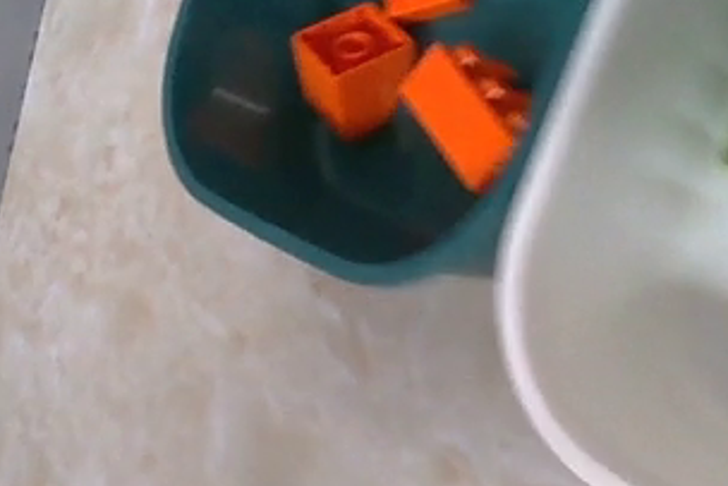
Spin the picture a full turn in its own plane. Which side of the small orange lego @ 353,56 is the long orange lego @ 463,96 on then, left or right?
right
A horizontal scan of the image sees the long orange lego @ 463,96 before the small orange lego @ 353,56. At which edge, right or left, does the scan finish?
left
